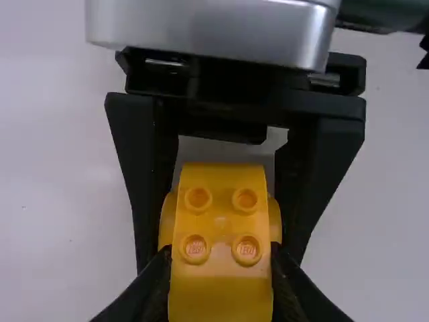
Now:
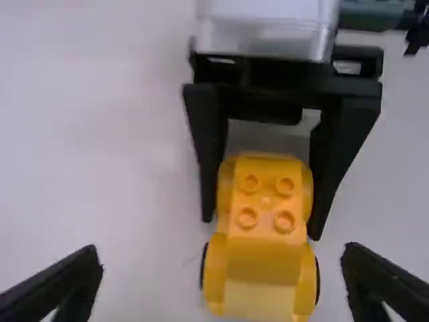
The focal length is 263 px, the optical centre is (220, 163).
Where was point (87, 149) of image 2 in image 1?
out of view
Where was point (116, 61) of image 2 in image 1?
[26, 52]
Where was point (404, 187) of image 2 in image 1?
[378, 213]
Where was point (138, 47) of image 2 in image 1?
[57, 36]
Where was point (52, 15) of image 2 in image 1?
out of view
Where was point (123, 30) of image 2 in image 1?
[39, 13]
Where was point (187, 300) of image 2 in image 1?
out of view
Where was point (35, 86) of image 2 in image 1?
out of view
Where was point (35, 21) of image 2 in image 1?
out of view
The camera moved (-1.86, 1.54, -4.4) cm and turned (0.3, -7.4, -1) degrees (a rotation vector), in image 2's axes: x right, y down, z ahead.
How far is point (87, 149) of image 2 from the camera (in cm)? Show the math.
In image 1: out of view, so can't triangulate
Estimated depth: about 21.7 cm
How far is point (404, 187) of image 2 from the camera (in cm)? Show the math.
In image 1: (378, 213)
Lens distortion: small
Without the rotation = (378, 213) rotated by (-0.3, 7.4, 1) degrees = (428, 223)
Disparity in y = 223 - 187 = 36 px
Pixels from centre = 223 - 163 = 60 px
Depth = (focal length * move down - pixels from centre * move ahead) / disparity = (263 * 1.54 - 60 * (-4.4)) / 36 = (405.02 - (-264)) / 36 = 669.02 / 36 = 18.6 cm
